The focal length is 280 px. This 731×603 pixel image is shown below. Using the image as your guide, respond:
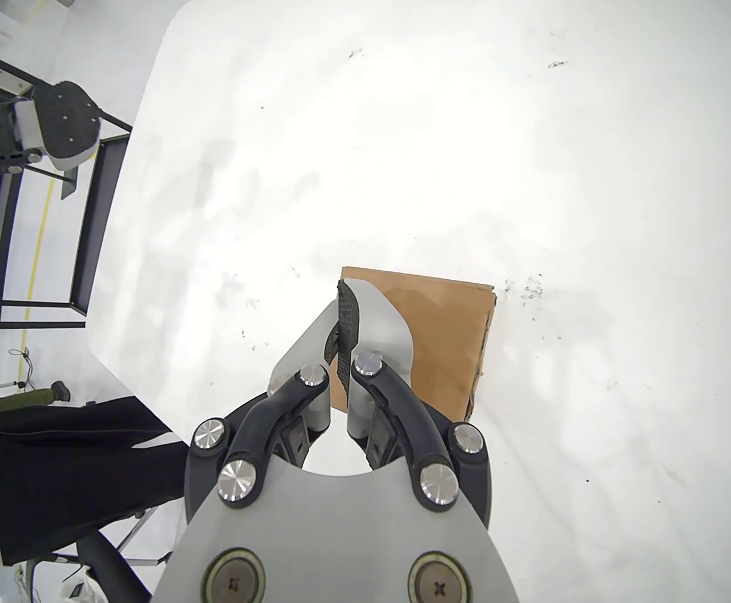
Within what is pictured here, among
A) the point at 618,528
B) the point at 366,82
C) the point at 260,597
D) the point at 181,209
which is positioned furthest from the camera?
the point at 181,209

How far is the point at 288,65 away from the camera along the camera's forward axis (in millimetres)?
293

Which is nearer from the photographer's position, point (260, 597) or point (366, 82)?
point (260, 597)

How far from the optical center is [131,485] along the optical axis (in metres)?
0.653

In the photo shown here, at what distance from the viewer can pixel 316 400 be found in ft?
0.263

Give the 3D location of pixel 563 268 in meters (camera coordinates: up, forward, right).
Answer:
(0.018, 0.177, 0.146)

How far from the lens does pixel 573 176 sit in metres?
0.177

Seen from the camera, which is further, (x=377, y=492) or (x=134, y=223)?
(x=134, y=223)

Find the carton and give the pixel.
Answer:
[439, 336]

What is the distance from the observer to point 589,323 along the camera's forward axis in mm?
169

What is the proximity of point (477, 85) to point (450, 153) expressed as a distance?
6.0 centimetres

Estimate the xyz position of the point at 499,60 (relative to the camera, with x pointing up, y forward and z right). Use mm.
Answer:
(187, 201, 121)

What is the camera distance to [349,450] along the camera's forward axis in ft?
0.780

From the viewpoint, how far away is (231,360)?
0.305 m

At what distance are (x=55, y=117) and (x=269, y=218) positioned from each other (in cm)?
17.1

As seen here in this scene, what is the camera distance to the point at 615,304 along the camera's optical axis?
16.3 cm

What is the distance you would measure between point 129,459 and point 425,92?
0.989 metres
